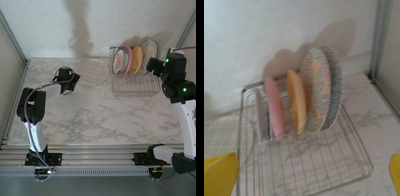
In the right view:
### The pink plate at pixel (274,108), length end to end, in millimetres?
177 millimetres

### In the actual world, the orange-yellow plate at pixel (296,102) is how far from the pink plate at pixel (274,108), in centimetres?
5.9 centimetres

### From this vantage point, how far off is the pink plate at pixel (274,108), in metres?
0.408 metres

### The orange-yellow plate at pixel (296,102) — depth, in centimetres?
41.0 centimetres

